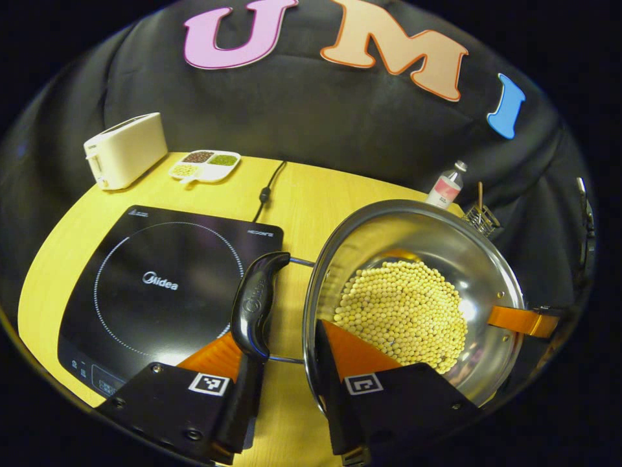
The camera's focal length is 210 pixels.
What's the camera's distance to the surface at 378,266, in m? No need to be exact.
0.21 m.
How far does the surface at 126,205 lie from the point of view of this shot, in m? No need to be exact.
0.28 m.
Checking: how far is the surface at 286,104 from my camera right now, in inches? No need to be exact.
15 in.
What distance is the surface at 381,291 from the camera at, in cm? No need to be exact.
19 cm.
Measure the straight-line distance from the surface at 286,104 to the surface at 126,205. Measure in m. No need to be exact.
0.41 m.
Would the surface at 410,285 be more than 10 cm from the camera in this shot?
Yes.
